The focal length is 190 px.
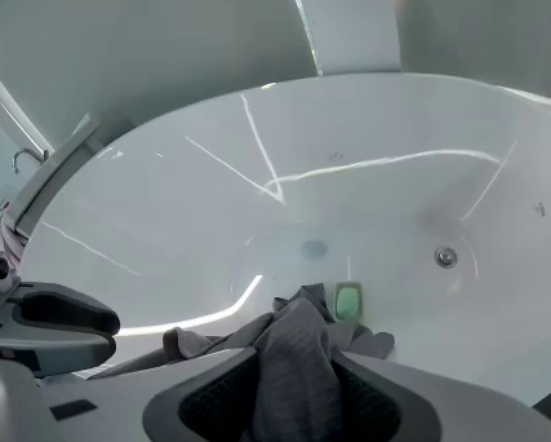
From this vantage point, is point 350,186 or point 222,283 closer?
point 350,186

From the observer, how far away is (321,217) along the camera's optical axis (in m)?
0.657

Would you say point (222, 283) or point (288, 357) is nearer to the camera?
point (288, 357)

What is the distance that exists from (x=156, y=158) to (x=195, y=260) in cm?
36.3

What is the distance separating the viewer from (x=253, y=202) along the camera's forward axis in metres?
0.686

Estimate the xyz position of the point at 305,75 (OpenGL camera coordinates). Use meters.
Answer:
(0.088, 0.491, -0.596)

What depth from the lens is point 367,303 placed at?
0.452m

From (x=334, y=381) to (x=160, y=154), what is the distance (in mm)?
702

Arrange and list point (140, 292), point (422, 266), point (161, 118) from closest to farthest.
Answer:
point (422, 266), point (161, 118), point (140, 292)

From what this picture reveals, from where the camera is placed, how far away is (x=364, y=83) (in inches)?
16.09

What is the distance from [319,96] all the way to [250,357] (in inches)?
21.61

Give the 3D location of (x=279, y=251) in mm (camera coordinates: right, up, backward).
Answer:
(13, -104, -672)

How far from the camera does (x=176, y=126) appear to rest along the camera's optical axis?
1.840 feet

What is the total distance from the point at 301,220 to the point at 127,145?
0.631 metres

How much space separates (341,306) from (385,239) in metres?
0.256

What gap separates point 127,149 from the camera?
0.551m

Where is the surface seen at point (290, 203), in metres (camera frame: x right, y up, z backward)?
(0.052, 0.060, -0.669)

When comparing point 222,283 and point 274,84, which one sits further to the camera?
point 222,283

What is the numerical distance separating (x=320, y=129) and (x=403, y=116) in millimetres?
217

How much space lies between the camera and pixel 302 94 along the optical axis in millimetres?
466

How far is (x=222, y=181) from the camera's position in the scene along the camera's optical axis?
643 millimetres

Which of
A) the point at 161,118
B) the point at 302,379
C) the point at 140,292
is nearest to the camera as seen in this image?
the point at 302,379

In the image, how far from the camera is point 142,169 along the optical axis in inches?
22.49
